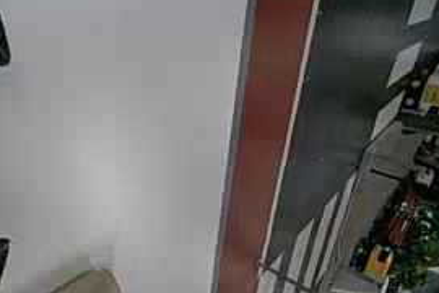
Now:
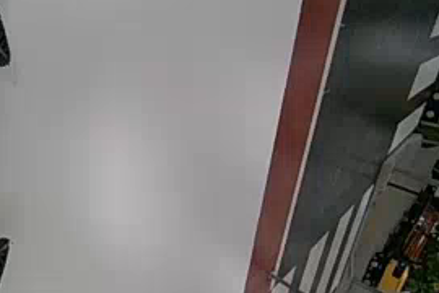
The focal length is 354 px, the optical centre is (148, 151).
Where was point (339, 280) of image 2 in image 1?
[326, 267]
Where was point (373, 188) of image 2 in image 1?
[356, 175]
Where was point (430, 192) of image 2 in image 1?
[411, 178]
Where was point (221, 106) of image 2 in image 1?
[172, 74]
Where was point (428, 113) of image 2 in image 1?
[407, 100]
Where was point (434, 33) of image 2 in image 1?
[410, 21]
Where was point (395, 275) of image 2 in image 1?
[381, 260]
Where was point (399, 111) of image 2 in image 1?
[378, 99]
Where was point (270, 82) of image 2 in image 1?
[224, 52]
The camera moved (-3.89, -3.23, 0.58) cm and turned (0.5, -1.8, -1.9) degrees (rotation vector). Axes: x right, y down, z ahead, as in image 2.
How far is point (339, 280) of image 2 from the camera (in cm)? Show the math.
Same point in image 1: (326, 267)
Lens distortion: small
Without the rotation = (326, 267) rotated by (-0.5, 1.8, 1.9) degrees = (337, 279)
Parallax in x = 337 - 339 = -2 px, too small to triangulate
Depth ≈ 614.1 cm
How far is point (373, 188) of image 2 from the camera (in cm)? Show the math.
Same point in image 1: (356, 175)
Lens distortion: small
Without the rotation = (356, 175) rotated by (-0.5, 1.8, 1.9) degrees = (370, 186)
Parallax in x = 370 - 373 = -3 px, too small to triangulate
Depth ≈ 572.4 cm
